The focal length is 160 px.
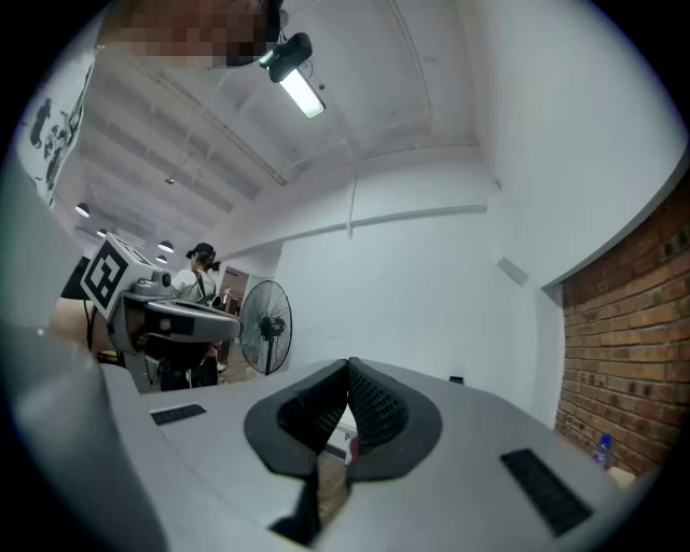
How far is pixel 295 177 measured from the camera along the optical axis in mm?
2715

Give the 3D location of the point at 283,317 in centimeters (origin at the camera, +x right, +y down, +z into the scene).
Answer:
(-58.6, 38.0, 140.0)

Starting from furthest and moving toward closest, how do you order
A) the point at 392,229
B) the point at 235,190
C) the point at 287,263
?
1. the point at 235,190
2. the point at 287,263
3. the point at 392,229

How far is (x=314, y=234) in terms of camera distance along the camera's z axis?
1982mm

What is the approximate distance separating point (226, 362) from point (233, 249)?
2.267 meters

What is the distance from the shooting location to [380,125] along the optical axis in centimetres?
161.5

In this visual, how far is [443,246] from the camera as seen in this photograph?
1.210 metres

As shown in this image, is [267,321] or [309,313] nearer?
[267,321]

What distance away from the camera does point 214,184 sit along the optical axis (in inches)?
113.00

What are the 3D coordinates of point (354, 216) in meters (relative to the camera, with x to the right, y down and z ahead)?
(0.070, -0.640, 1.696)

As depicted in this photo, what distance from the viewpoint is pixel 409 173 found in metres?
1.549

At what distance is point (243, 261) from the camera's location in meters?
3.539

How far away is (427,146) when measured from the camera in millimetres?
1538

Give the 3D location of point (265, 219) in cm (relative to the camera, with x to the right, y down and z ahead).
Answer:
(-148.4, -102.1, 269.6)

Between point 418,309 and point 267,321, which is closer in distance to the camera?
point 418,309

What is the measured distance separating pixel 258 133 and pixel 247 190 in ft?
5.428

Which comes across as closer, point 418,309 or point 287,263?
point 418,309

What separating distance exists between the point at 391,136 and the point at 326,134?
931 millimetres

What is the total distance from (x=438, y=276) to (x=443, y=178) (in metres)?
1.011

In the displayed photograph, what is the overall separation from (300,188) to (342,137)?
1038 mm

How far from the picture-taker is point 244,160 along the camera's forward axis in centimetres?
240.7

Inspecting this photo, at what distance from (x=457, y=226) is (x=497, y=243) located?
1.146ft

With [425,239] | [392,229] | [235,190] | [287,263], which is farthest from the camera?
[235,190]
